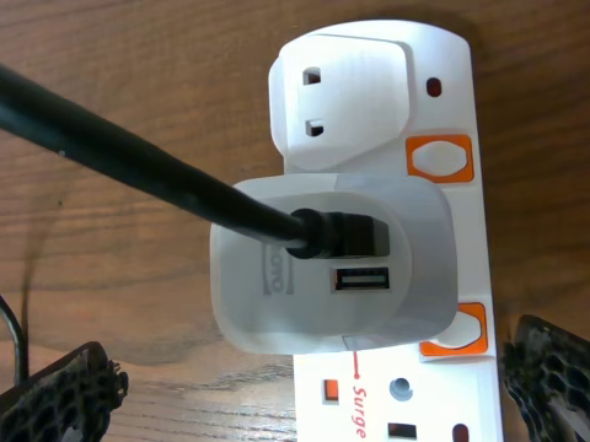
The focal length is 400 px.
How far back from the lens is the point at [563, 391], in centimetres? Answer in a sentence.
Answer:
From the lens, the point at [563, 391] is about 7.1cm away.
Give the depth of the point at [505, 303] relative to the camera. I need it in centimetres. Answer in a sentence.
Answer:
The z-distance from the camera to the point at [505, 303] is 14.1cm.
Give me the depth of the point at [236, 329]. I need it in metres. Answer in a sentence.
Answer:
The camera sees the point at [236, 329] at a depth of 0.108m.
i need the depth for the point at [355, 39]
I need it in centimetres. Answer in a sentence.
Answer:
The z-distance from the camera to the point at [355, 39] is 13.4cm.
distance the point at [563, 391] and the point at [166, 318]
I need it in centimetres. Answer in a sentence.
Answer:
A straight line from the point at [563, 391] to the point at [166, 318] would be 15.4cm long.
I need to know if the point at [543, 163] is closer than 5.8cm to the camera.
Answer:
No.
